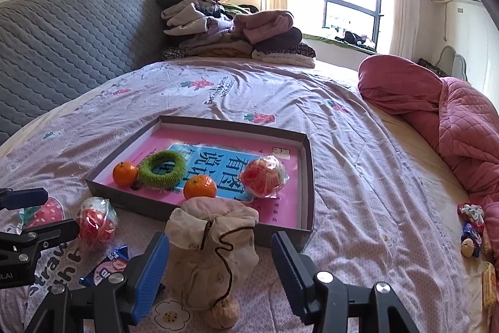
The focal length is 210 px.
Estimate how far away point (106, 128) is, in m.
0.438
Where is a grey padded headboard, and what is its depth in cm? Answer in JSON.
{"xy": [102, 36], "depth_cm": 73.9}
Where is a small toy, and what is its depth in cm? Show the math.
Position in the image: (262, 177)
Opposite edges: (250, 161), (278, 190)
Apparent size = √((278 - 250)² + (190 - 161)²) = 40 px
Physical size ≈ 4.7 cm
Depth = focal length × physical size / apparent size = 210 × 4.7 / 40 = 24.7 cm
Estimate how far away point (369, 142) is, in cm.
40.5
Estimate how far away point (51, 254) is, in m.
0.191
